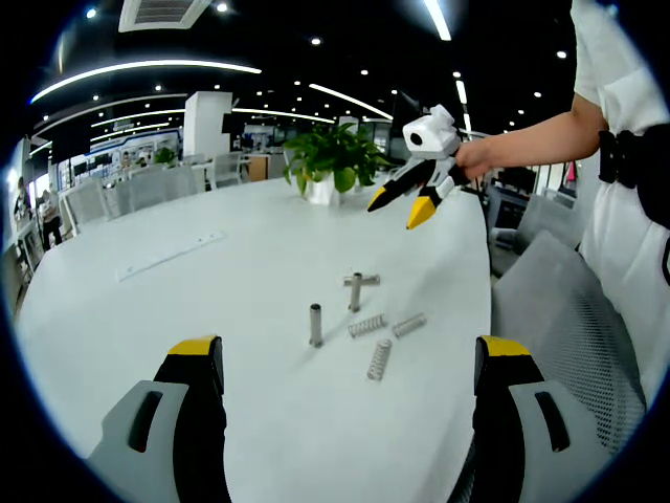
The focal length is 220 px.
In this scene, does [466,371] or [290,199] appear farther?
[290,199]

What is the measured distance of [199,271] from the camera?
34.2 cm

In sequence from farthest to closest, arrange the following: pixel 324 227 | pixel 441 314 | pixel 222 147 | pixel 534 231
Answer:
pixel 222 147 → pixel 534 231 → pixel 324 227 → pixel 441 314

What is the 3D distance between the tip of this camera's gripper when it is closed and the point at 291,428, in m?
0.119

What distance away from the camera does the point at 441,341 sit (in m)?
0.253

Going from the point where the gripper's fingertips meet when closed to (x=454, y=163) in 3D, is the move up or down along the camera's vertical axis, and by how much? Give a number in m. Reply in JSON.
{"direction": "up", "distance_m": 0.180}

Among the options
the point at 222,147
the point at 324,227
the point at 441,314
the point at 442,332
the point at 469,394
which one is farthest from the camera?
the point at 222,147

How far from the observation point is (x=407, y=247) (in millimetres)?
511

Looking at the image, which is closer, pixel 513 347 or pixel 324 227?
pixel 513 347

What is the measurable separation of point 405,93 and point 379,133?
14.730ft

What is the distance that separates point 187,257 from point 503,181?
3715mm

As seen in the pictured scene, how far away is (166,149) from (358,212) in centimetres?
312.4

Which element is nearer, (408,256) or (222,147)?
(408,256)

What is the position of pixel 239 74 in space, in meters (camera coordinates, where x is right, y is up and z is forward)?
(-2.432, 3.962, 3.589)

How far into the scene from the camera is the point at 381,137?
18.656ft

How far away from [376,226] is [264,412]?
0.538 m

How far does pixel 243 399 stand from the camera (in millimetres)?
160

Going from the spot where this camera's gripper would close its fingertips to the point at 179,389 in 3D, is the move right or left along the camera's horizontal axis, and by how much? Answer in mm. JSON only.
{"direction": "left", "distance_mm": 65}

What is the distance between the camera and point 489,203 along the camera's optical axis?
2720 mm

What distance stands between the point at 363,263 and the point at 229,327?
26.9 cm

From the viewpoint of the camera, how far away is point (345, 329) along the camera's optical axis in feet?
0.883

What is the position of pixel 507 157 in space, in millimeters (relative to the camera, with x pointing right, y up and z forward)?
(263, 141, 265)

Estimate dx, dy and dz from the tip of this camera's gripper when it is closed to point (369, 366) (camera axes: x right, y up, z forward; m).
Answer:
(0.024, -0.074, 0.102)

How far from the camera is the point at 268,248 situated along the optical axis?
451mm

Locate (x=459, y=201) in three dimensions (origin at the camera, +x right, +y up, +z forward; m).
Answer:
(0.668, 0.254, 1.149)

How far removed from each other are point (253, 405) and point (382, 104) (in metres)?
6.582

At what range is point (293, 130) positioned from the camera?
576.1cm
